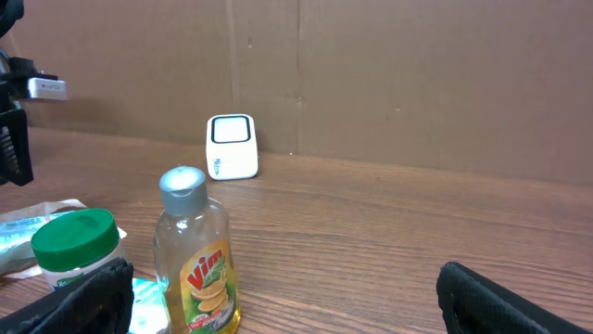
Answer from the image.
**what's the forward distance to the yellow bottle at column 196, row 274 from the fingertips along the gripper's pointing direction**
Approximately 10.0 centimeters.

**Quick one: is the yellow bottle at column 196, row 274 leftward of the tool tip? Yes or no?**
yes

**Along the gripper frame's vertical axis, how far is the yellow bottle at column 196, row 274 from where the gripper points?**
9.8 centimeters down.

